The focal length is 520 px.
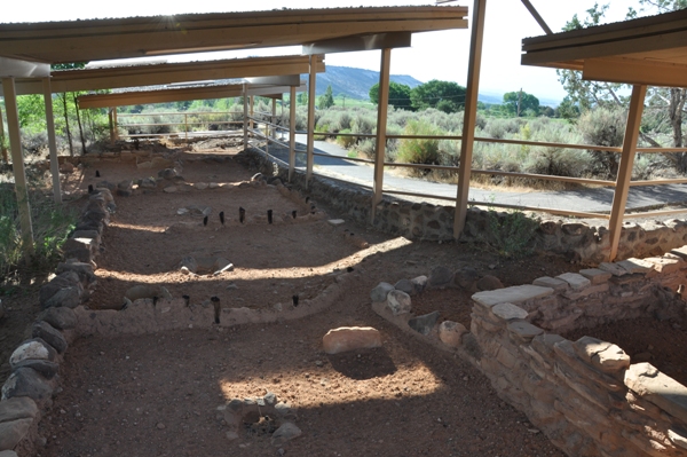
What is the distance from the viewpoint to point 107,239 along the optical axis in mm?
7395

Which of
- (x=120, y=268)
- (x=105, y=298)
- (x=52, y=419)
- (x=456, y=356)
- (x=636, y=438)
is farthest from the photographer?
(x=120, y=268)

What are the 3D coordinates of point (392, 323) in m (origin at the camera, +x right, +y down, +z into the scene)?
(0.48, 0.94, 5.16)

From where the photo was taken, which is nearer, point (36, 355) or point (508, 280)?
point (36, 355)

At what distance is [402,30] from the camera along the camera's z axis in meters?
7.04

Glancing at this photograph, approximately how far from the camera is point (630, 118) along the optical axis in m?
5.74

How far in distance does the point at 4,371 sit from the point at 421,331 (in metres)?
3.45

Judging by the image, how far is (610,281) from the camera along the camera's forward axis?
4898mm

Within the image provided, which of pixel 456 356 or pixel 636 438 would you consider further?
pixel 456 356

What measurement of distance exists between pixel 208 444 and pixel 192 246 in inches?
170

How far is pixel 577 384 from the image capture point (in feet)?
10.8

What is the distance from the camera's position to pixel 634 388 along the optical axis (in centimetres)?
294

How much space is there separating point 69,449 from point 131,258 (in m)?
3.83

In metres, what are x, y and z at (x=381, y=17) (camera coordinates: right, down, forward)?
(0.49, -2.70, 6.70)

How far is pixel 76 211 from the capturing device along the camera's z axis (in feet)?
26.6

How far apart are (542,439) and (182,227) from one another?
6.27 metres

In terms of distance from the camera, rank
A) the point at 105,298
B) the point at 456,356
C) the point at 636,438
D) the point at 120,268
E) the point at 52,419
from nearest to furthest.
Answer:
the point at 636,438, the point at 52,419, the point at 456,356, the point at 105,298, the point at 120,268

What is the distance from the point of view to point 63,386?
3906 mm

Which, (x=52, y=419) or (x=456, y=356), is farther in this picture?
(x=456, y=356)

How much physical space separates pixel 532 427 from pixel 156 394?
9.10 feet

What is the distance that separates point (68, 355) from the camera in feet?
14.2

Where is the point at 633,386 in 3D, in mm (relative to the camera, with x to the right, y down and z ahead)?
(1638, 892, 2947)

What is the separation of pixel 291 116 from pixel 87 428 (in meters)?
8.83
